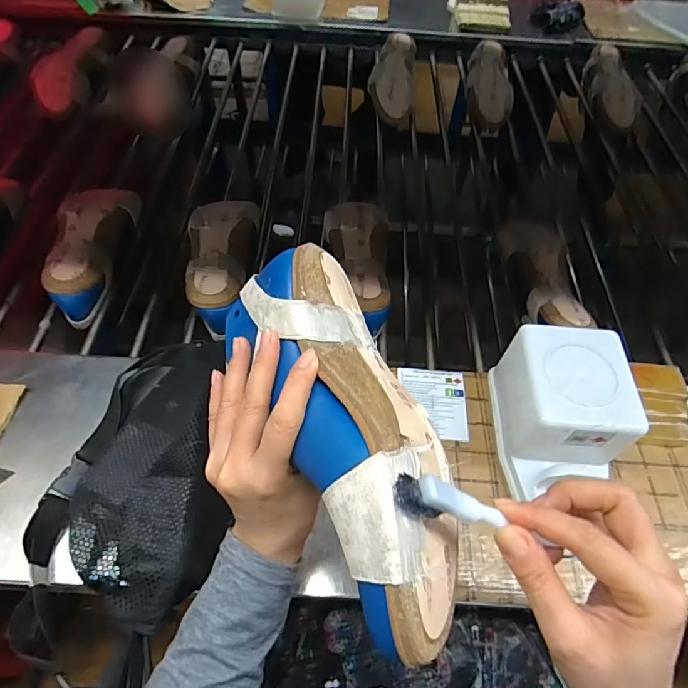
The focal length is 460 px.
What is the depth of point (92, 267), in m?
0.611
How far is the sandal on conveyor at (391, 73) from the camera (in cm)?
93.8
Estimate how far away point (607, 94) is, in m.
0.919
